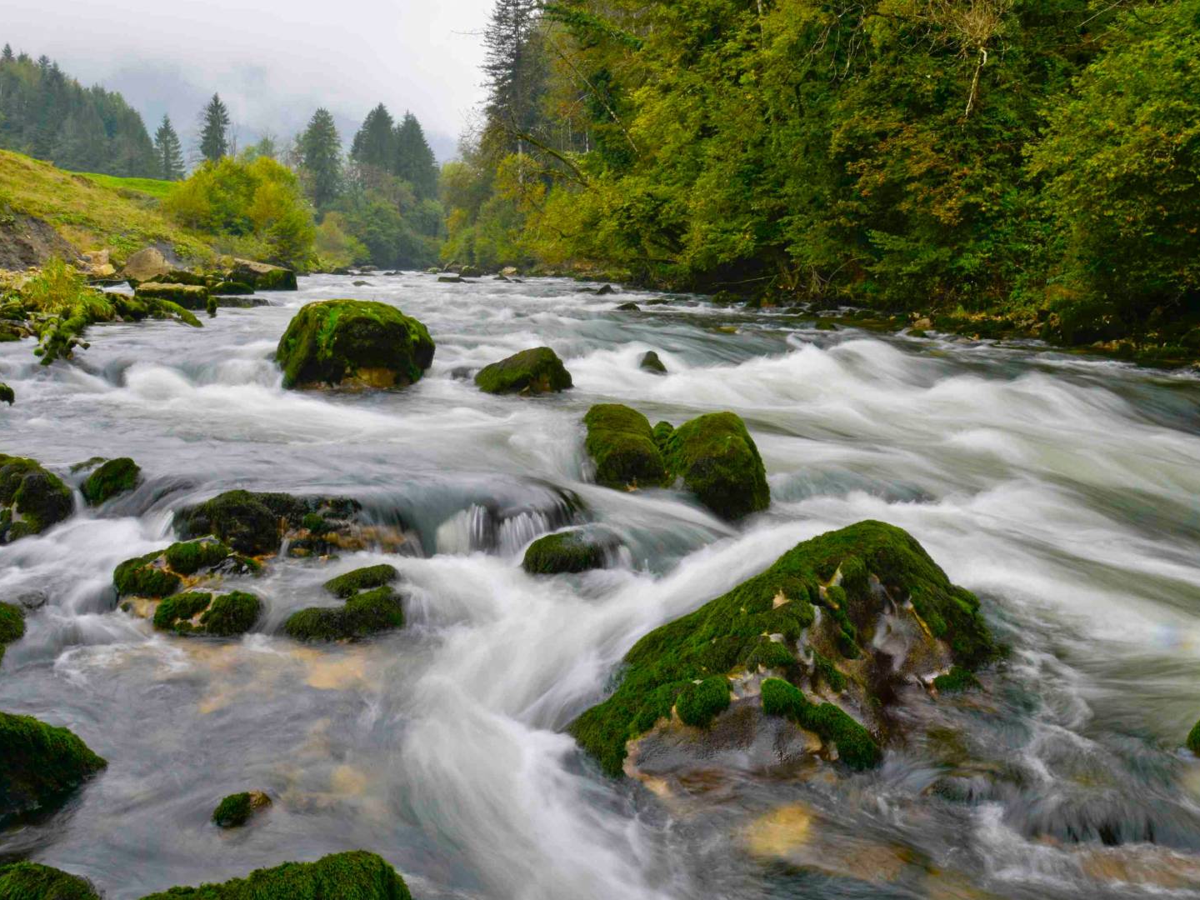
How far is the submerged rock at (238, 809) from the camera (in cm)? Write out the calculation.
Endpoints: (215, 825), (261, 791)
Real size ≈ 24.2 cm
Size in pixels = √((261 − 215)² + (825 − 791)²) = 57 px
Focal length ≈ 830 px
Distance from the camera = focal length × real size / size in pixels = 830 × 24.2 / 57 = 352.4 cm
